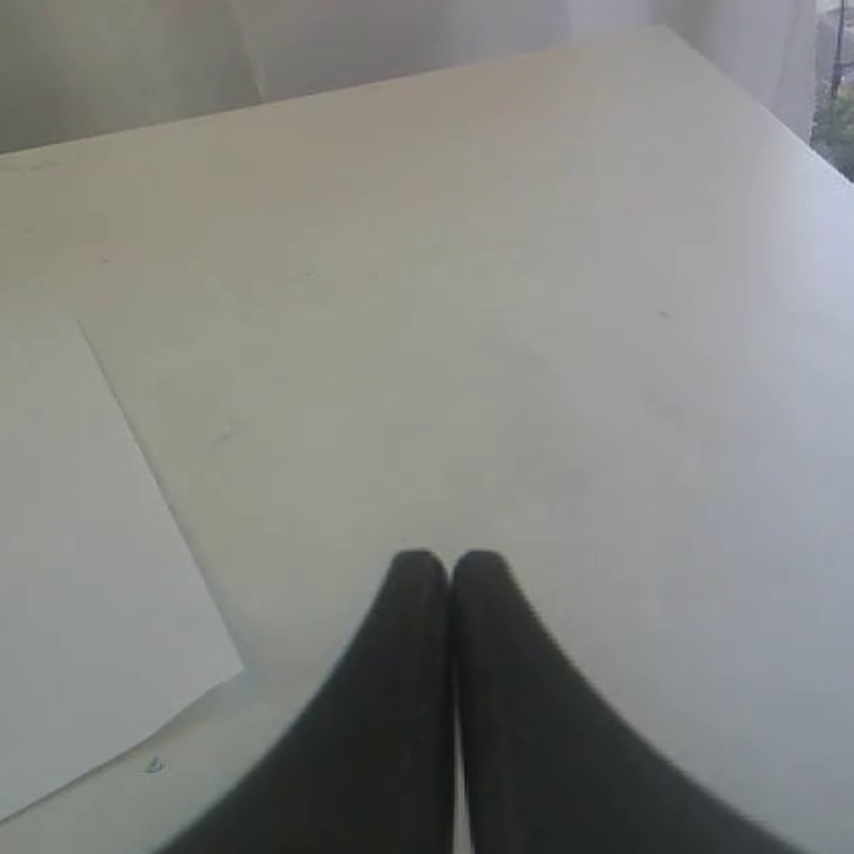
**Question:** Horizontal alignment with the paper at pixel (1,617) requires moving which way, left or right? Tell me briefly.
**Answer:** Left!

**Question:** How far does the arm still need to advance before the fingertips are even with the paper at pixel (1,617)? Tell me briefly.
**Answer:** Approximately 186 mm.

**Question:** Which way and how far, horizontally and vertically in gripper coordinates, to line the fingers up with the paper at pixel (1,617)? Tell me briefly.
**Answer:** Shift 142 mm to the left and 123 mm down.

